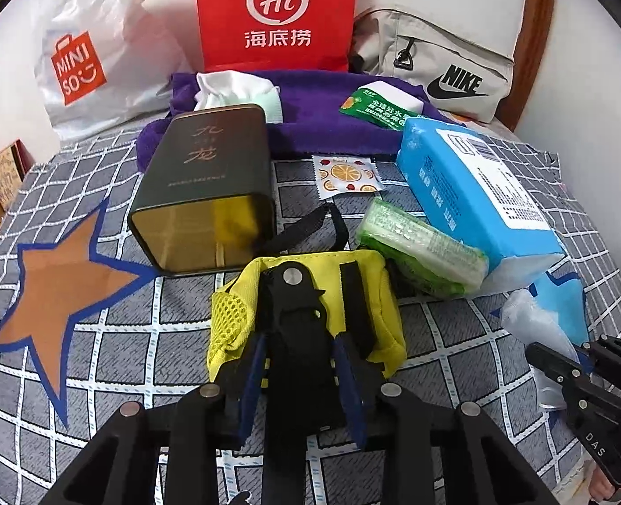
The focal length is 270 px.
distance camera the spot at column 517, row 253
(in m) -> 0.127 meters
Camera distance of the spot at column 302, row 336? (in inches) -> 5.0 inches
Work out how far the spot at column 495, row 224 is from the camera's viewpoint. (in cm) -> 13.8 centimeters
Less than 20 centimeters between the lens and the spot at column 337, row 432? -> yes
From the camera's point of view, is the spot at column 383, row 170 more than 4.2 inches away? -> yes
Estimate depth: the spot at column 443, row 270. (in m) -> 0.125 meters
